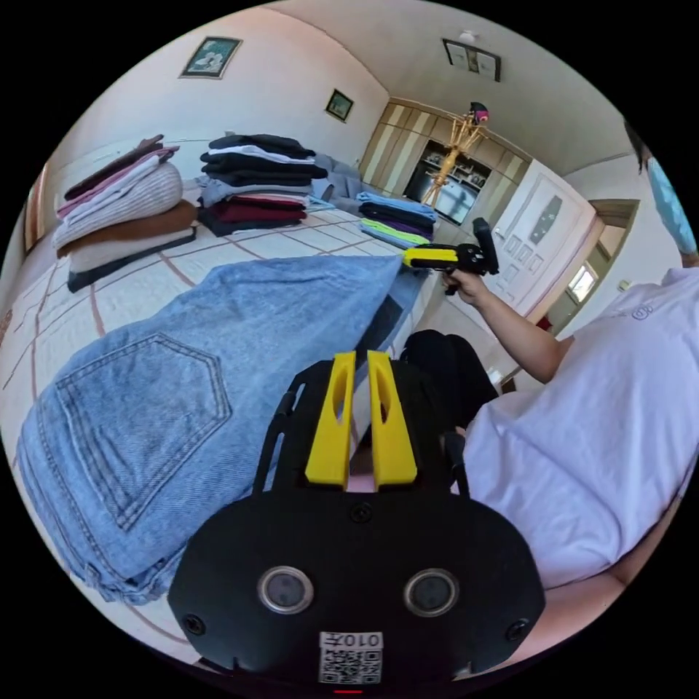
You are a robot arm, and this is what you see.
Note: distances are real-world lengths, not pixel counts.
**Question:** How far is the spot at pixel (216, 245) away from the spot at pixel (500, 383)? Tell me briefly.
**Answer:** Approximately 102.7 in.

**Question:** Give me the depth of the spot at pixel (349, 175). Tell me briefly.
**Answer:** Roughly 128.3 in from the viewpoint.

**Question:** The spot at pixel (216, 245) vs the spot at pixel (375, 174), which is nearer the lens? Answer in a sentence.
**Answer:** The spot at pixel (216, 245) is closest.

**Question:** Between the spot at pixel (375, 174) and the spot at pixel (243, 378), how far is it? Answer in a sentence.
**Answer:** My estimate is 223.0 in.

**Question:** Distance from camera to the spot at pixel (500, 383): does it exceed 50 in?
**Answer:** Yes

**Question:** What distance separates the spot at pixel (253, 263) from the camera? Tell me briefly.
**Answer:** About 15.4 in from the camera.

**Question:** Nearer to camera: the spot at pixel (250, 437), or the spot at pixel (243, 378)? Tell me briefly.
**Answer:** The spot at pixel (250, 437), it seems.

